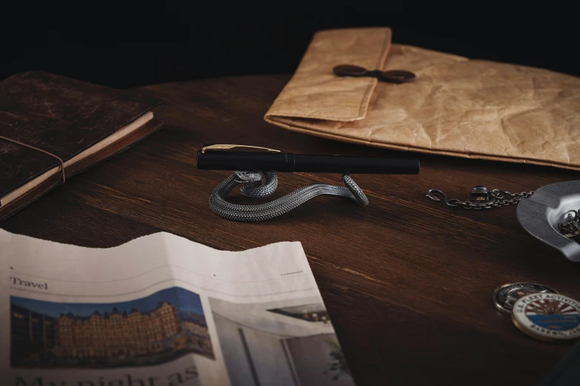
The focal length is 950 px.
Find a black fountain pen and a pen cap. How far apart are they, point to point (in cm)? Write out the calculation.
Black fountain pen: pixel (299, 162), depth ≈ 58.0 cm
Pen cap: pixel (245, 161), depth ≈ 57.7 cm
Offset across the image ≈ 3.3 cm
Depth offset = 58.0 − 57.7 = 0.3 cm
Total distance = √(offset across the image² + depth offset²) = √(3.3² + 0.3²) = 3.3 cm
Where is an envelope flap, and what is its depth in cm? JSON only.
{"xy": [330, 86], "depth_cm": 71.6}
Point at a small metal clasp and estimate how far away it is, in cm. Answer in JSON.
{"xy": [446, 201], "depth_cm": 61.4}
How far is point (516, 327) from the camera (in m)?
0.508
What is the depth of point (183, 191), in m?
0.617
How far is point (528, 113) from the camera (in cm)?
69.1
